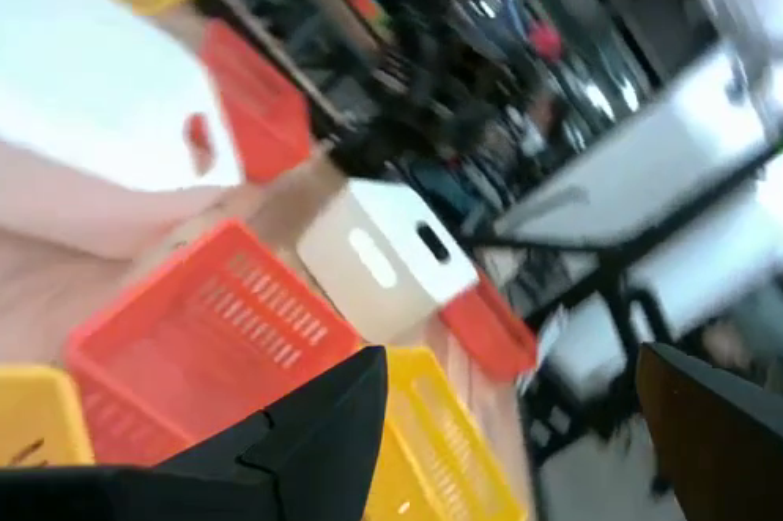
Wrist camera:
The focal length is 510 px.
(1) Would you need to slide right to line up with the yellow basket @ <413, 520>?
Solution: Nope
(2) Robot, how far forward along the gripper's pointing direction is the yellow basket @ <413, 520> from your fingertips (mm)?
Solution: 137
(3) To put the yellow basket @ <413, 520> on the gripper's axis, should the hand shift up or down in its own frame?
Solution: down
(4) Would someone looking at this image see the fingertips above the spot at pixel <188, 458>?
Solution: Yep
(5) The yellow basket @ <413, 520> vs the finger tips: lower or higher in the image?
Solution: Lower
